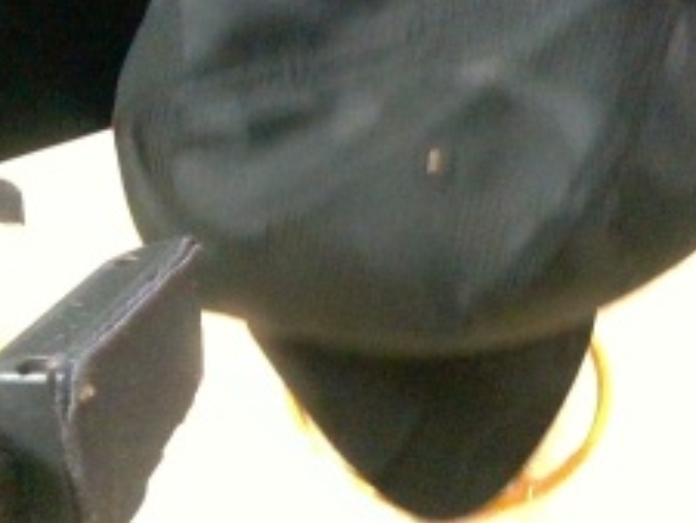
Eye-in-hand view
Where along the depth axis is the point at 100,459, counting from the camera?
0.071 meters
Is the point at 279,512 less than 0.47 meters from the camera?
Yes
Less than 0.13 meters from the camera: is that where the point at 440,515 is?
No
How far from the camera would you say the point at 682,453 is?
0.292 meters
